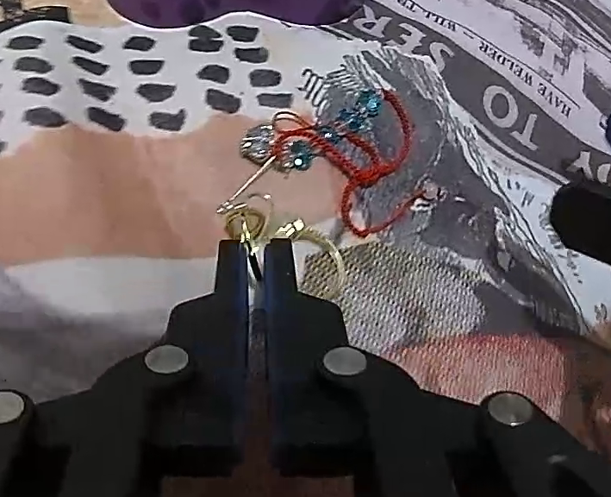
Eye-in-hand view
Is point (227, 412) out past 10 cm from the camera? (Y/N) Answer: N.
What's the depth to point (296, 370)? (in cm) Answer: Depth: 8.5 cm.
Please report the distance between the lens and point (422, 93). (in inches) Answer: About 6.6 in from the camera.
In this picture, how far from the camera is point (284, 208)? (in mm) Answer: Roughly 144 mm.
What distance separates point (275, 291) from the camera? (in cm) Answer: Somewhere near 10.3 cm.
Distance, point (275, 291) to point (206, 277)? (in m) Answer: ~0.031 m
